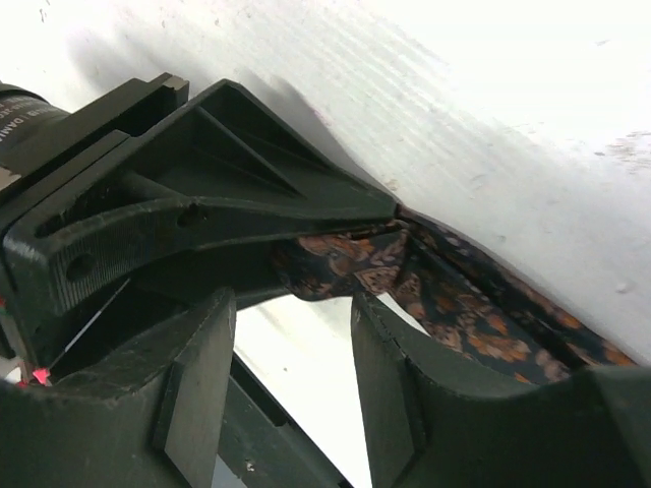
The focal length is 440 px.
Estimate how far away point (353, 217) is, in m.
0.16
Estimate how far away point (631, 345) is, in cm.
13.8
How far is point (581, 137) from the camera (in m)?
0.12
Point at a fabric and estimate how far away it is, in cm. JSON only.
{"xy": [479, 310], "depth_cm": 16.1}
